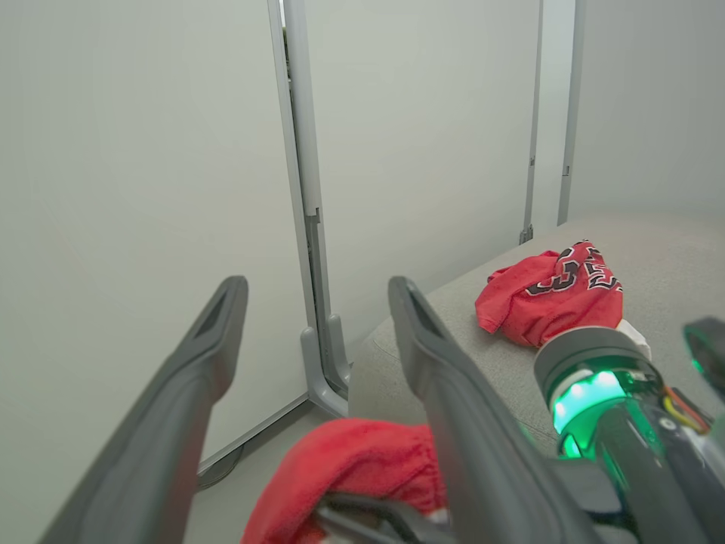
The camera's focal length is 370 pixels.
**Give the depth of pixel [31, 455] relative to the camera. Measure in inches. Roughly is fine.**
approximately 19 inches

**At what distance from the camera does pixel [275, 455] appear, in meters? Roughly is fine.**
approximately 0.81 meters

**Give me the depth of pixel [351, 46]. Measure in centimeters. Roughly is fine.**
approximately 74 centimeters

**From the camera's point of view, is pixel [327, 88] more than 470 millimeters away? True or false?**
true

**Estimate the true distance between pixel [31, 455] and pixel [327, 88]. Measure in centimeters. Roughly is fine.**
approximately 79 centimeters

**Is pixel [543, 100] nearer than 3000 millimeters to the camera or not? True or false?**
true

